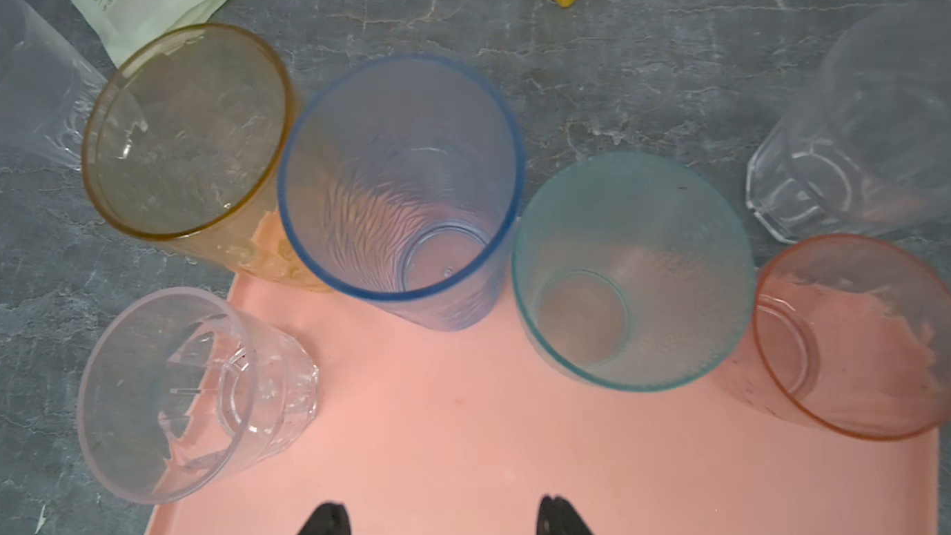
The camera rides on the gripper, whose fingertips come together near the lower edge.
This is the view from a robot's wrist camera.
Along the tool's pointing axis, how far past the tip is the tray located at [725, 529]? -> 0.09 metres
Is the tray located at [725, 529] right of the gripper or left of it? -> right
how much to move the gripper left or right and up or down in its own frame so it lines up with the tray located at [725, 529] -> 0.14 metres right; 0.13 metres down
